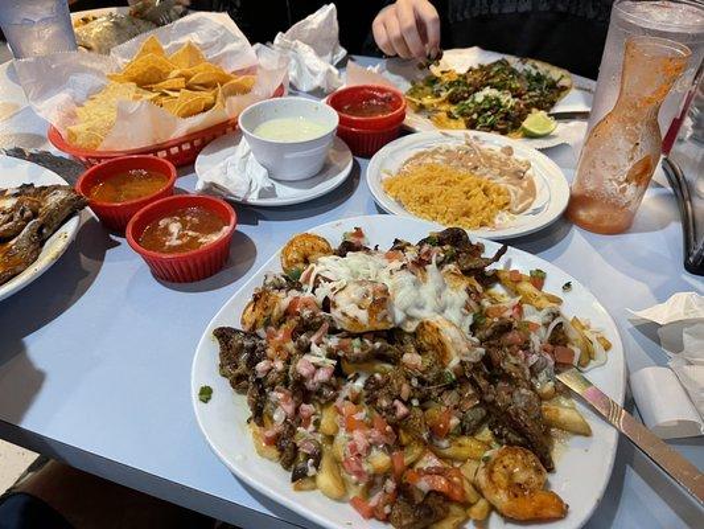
Question: How far does the camera sit from the white plate with food at pixel (493, 94)?
Answer: Approx. 89.1 cm.

Question: Can you tell how far the red plastic basket at pixel (164, 151) is from the camera?
Answer: Approx. 80.4 cm.

Question: How far from the camera would you say the white plate of rice and beans at pixel (468, 181) is?
Answer: Approx. 76.2 cm.

Question: What's the 3D distance the red plastic basket at pixel (164, 151) to the white plate of rice and beans at pixel (468, 181)?
Answer: Approx. 29.6 cm.

Question: i need the depth for the surface at (622, 212)
Answer: Approx. 72.3 cm.

Question: When you look at this picture and think about how far things are from the camera, which would you say is nearer, the basket of tortilla chips at pixel (153, 93) or the surface at (452, 374)?
Answer: The surface at (452, 374).

Question: distance camera the white oval plate at pixel (481, 57)
Answer: Approx. 98.4 cm.

